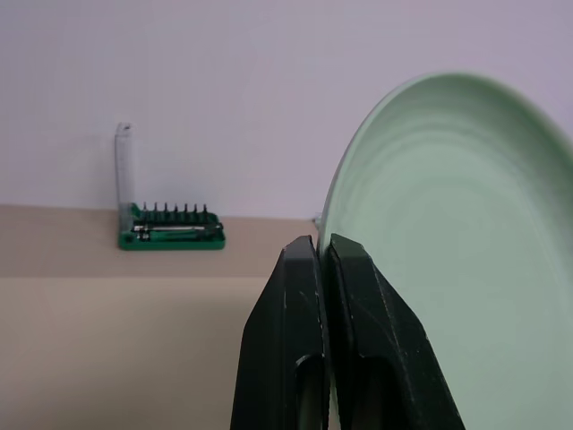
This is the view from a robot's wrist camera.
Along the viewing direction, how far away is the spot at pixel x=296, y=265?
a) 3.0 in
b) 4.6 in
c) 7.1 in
a)

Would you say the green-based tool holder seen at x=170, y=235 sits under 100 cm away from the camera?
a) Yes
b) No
a)

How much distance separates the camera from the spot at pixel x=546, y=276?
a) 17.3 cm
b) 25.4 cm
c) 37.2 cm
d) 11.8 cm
a)

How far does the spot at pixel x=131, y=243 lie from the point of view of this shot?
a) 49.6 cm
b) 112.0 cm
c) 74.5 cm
a)

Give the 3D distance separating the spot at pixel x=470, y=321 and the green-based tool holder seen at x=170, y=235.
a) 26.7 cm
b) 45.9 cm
b)

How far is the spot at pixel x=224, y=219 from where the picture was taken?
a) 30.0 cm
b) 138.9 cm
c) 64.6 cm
c)

